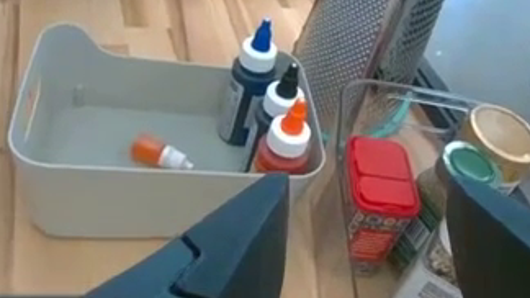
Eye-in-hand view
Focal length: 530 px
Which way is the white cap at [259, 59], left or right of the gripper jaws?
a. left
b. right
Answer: a. left
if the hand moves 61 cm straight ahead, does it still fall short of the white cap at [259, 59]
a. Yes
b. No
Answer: b. No
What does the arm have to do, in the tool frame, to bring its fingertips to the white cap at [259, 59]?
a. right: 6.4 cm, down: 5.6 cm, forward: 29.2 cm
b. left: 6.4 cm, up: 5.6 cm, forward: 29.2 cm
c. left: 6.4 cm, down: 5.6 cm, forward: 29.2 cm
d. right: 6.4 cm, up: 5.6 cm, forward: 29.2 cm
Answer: c. left: 6.4 cm, down: 5.6 cm, forward: 29.2 cm
